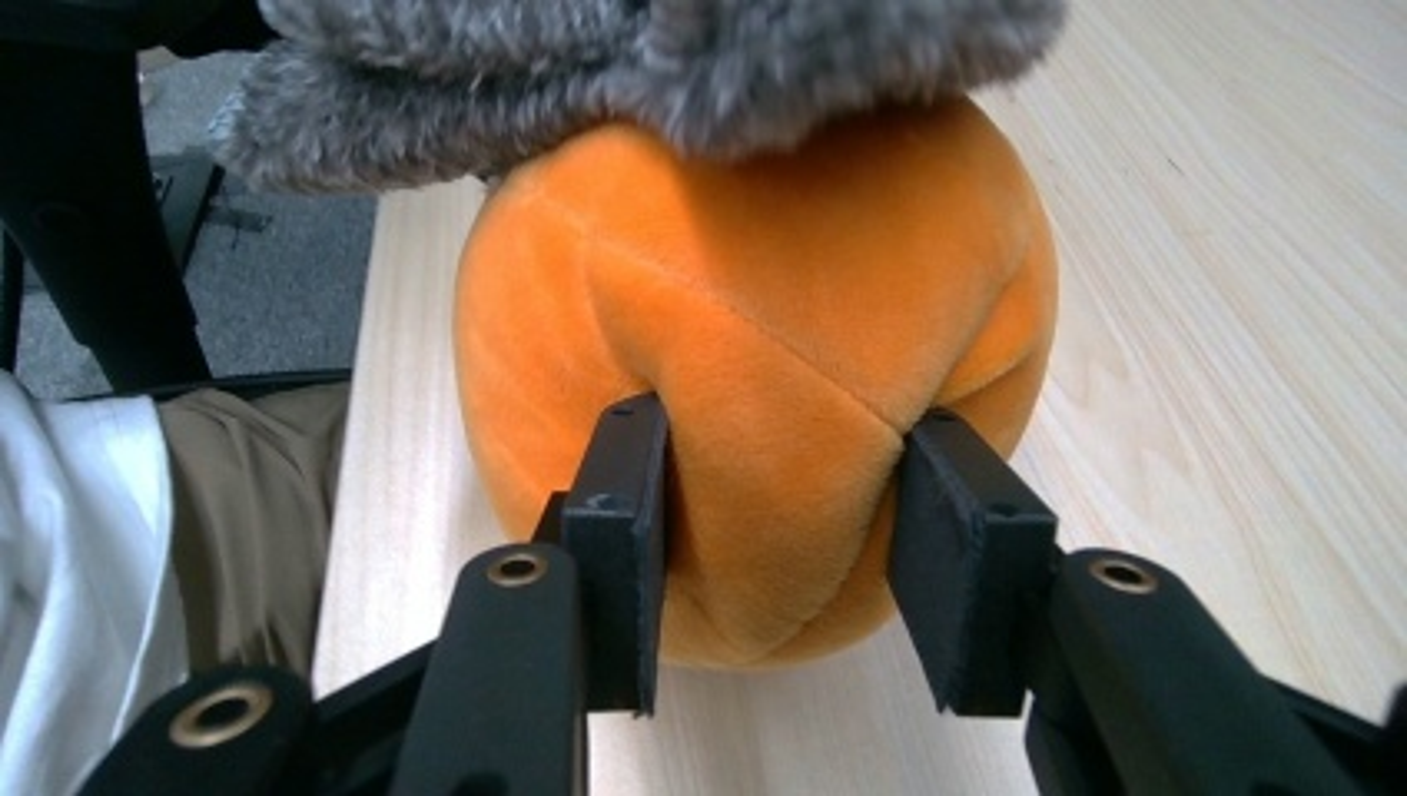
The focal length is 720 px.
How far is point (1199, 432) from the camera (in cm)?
23.9
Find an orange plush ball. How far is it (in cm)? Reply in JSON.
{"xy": [808, 290], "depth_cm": 8.5}
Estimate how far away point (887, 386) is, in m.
0.086
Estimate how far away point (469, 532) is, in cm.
20.1
